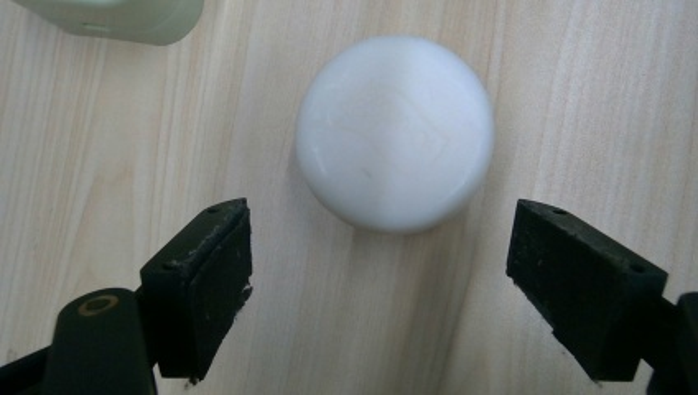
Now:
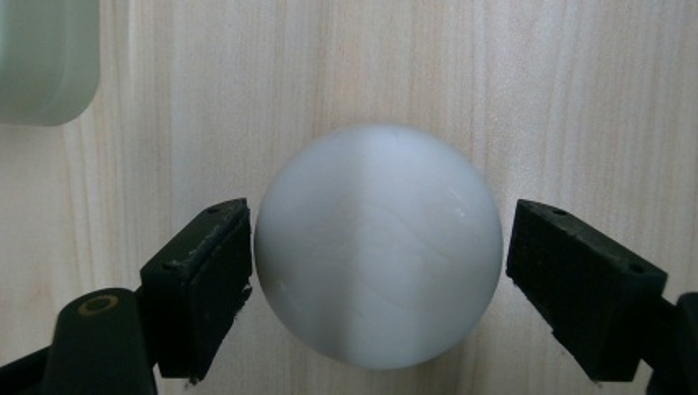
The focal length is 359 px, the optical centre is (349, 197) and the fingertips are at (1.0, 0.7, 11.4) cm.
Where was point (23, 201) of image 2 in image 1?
[128, 100]
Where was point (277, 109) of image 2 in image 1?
[330, 45]
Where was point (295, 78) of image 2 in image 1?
[348, 21]
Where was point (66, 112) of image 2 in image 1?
[174, 33]
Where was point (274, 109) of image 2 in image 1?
[327, 45]
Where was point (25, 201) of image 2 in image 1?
[129, 100]
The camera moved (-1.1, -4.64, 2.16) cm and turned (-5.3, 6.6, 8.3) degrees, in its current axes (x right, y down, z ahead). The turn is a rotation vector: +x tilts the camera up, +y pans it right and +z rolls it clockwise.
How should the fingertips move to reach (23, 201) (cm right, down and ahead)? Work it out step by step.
In image 1: (128, 100)
Lens distortion: small
Without the rotation = (128, 100) rotated by (5.3, -6.6, -8.3) degrees = (43, 94)
Parallax in y = 94 - 201 = -107 px
Pixels from centre = 94 - 197 = -103 px
Depth = (focal length · move down - pixels from centre · move ahead) / parallax = (359 · (-4.64) - (-103) · 2.16) / (-107) = (-1665.76 - (-222.48)) / (-107) = -1443.28 / (-107) = 13.5 cm
Right of the camera ≈ -12.4 cm
Down from the camera ≈ 0.1 cm
From the fingertips = (right, down, depth) - fingertips = (-12.4, 0.1, 13.5) - (1.0, 0.7, 11.4) = (-13.4, -0.6, 2.1) cm
Between the fingers? no
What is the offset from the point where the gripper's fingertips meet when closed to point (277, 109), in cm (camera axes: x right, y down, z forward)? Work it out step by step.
In image 1: (330, 45)
Lens distortion: small
Without the rotation = (330, 45) rotated by (5.3, -6.6, -8.3) degrees = (261, 9)
Parallax in y = 9 - 109 = -100 px
Pixels from centre = 9 - 197 = -188 px
Depth = (focal length · move down - pixels from centre · move ahead) / parallax = (359 · (-4.64) - (-188) · 2.16) / (-100) = (-1665.76 - (-406.08)) / (-100) = -1259.68 / (-100) = 12.6 cm
Right of the camera = (x - centre x) · depth / focal length = (277 - 349) · 12.6 / 359 = -2.5 cm
Down from the camera = (y - centre y) · depth / focal length = (109 - 197) · 12.6 / 359 = -3.1 cm
From the fingertips = (right, down, depth) - fingertips = (-2.5, -3.1, 12.6) - (1.0, 0.7, 11.4) = (-3.5, -3.8, 1.2) cm
Between the fingers? no
